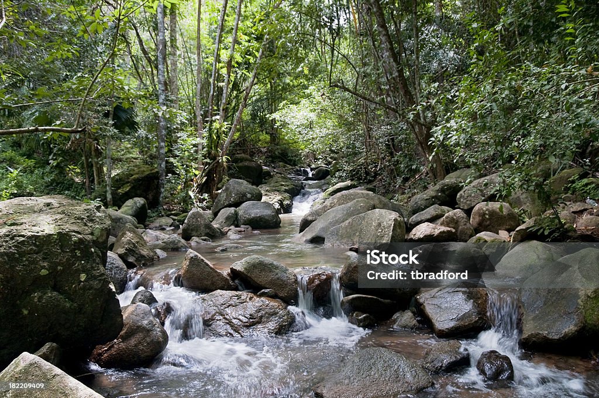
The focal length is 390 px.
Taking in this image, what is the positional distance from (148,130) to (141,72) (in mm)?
4934

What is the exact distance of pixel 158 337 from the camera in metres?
4.01

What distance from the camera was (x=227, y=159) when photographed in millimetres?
16234

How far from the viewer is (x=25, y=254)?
10.3ft

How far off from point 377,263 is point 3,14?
489 centimetres

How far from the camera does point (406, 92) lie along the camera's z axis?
29.0 ft

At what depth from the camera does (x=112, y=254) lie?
19.8 ft

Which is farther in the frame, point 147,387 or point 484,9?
point 484,9

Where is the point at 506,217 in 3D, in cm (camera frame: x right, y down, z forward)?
(359, 32, 672)

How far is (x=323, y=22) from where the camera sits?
395 inches

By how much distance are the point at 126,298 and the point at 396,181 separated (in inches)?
342

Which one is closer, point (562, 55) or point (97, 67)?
point (562, 55)

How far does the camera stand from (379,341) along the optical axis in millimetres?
4371

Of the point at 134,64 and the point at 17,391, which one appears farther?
the point at 134,64

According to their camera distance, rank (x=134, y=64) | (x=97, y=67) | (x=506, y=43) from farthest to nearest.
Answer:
1. (x=134, y=64)
2. (x=97, y=67)
3. (x=506, y=43)

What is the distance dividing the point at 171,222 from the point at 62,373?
358 inches

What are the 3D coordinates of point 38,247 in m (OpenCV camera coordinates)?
(-2.16, 0.41, 3.22)

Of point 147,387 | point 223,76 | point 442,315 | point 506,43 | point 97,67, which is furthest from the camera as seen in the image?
point 223,76

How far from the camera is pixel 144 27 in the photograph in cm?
1402

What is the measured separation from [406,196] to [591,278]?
6.84 meters

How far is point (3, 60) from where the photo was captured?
691 centimetres

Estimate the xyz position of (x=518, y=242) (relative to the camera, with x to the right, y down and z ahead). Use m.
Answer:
(3.32, 0.66, 5.87)

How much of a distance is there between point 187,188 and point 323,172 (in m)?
8.72
